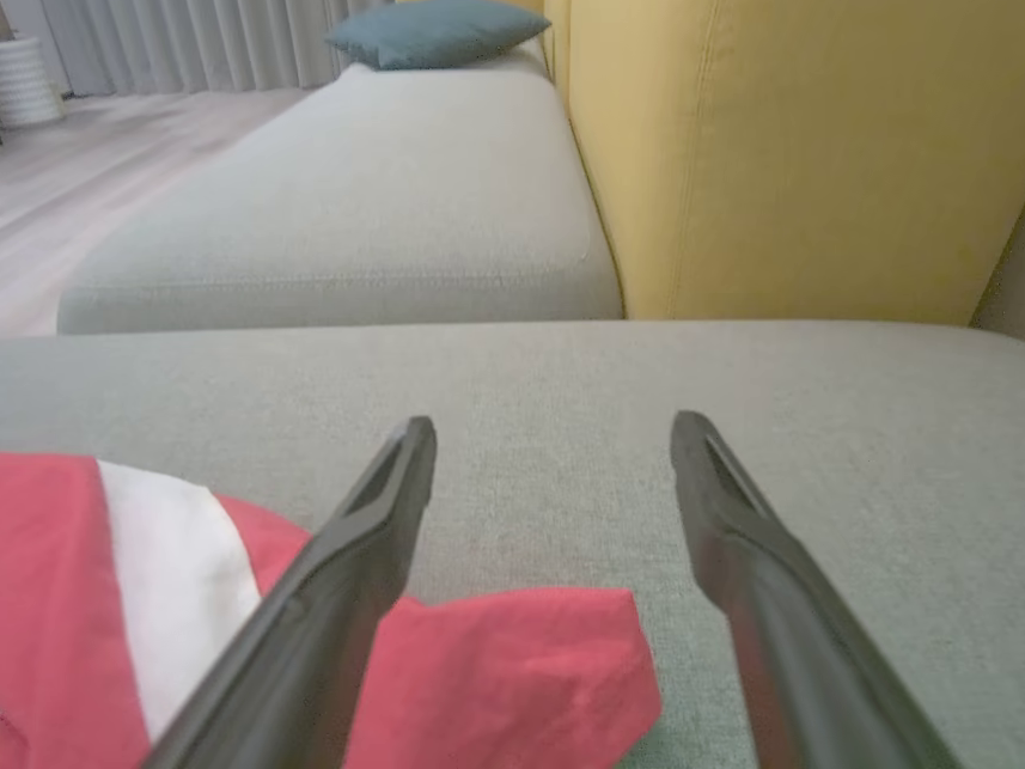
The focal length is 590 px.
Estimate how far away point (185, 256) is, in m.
0.56
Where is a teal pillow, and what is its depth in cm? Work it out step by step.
Pixel: (444, 31)
Edges: (340, 48), (541, 16)
Size in the image = sqrt((541 - 340)**2 + (48 - 16)**2) = 204 px
Actual size ~ 53.7 cm
Depth = focal length * actual size / size in the image = 590 * 53.7 / 204 = 155.3 cm
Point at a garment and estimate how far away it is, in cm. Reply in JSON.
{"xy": [13, 645], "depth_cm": 14.3}
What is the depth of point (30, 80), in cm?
259.5
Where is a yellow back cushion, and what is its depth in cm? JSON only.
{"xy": [822, 53], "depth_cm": 39.3}
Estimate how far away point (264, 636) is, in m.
0.07
